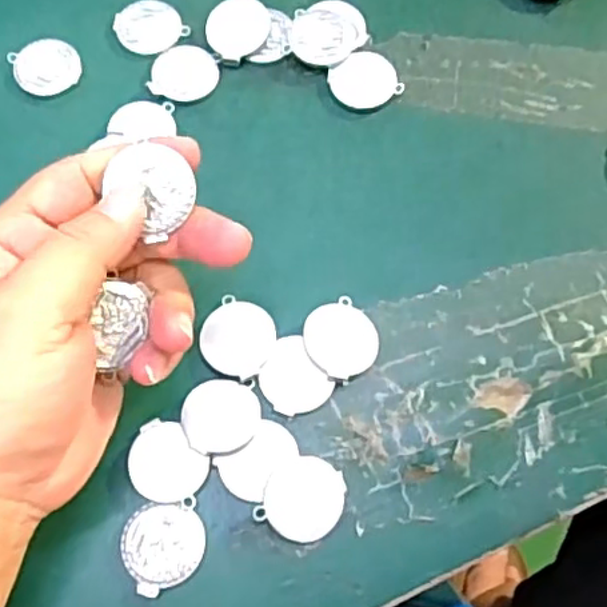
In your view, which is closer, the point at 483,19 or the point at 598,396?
the point at 598,396

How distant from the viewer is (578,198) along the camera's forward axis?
0.325 m

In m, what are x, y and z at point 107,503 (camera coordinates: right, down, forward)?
(-0.073, 0.074, 0.273)

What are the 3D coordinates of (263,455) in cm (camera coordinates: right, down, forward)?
(-1.5, 5.6, 27.7)

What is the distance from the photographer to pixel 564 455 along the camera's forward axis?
0.948 feet

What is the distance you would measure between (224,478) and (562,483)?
0.416ft

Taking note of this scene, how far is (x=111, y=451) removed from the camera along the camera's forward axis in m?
0.277

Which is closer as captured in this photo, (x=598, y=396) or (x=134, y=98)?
(x=598, y=396)

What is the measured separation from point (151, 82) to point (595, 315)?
0.706ft

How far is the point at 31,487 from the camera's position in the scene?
0.714 feet

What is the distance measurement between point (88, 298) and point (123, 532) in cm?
10.1

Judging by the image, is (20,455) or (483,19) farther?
(483,19)

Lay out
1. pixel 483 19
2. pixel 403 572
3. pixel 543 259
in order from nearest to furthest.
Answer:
1. pixel 403 572
2. pixel 543 259
3. pixel 483 19

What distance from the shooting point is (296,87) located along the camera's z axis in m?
0.335

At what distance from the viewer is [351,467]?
28.2 cm

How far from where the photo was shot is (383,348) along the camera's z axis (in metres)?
0.299

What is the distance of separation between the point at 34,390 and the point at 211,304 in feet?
0.358

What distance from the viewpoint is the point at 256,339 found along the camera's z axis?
290 mm

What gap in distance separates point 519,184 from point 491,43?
0.238 feet

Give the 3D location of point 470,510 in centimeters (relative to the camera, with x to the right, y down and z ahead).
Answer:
(6.2, 7.7, 28.0)

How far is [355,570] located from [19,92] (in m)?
0.248

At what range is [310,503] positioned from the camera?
27.2cm

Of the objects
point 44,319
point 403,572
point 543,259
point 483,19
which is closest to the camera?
point 44,319
